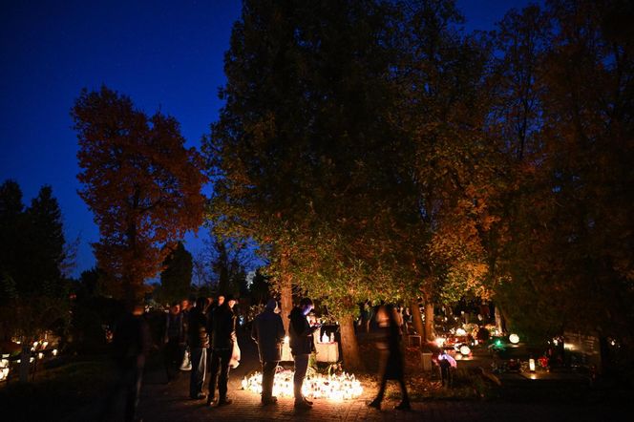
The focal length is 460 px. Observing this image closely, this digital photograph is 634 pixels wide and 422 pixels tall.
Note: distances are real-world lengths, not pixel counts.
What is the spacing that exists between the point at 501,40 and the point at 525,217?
30.9 feet

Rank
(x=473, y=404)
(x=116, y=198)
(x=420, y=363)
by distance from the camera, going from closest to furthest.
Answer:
1. (x=473, y=404)
2. (x=420, y=363)
3. (x=116, y=198)

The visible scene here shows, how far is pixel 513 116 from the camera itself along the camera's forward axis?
708 inches

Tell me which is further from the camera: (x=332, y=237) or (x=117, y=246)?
(x=117, y=246)

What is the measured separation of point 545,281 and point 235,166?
8040 millimetres

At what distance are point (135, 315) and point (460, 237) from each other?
34.4 ft

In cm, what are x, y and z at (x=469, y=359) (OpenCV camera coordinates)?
(442, 431, 1339)

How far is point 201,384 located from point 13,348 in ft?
27.5

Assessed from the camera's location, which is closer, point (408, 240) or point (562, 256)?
point (562, 256)

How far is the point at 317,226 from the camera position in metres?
10.7

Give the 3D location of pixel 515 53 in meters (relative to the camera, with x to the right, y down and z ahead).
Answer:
(7.60, -6.02, 17.70)

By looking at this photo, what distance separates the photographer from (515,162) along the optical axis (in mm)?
16062

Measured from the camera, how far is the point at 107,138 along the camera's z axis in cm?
2392

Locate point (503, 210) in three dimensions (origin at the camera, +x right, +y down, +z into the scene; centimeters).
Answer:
(635, -2, 1570)

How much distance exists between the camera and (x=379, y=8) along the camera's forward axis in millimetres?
13297

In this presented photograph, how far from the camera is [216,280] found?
41.6 meters

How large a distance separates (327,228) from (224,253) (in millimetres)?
28572

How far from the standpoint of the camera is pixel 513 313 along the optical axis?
13.8 meters

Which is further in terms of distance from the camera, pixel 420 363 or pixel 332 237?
pixel 420 363

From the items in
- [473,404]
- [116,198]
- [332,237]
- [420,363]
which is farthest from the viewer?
[116,198]

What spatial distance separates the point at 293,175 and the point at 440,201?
6.95 m

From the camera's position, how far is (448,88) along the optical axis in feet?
49.2

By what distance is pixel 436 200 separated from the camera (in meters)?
16.5
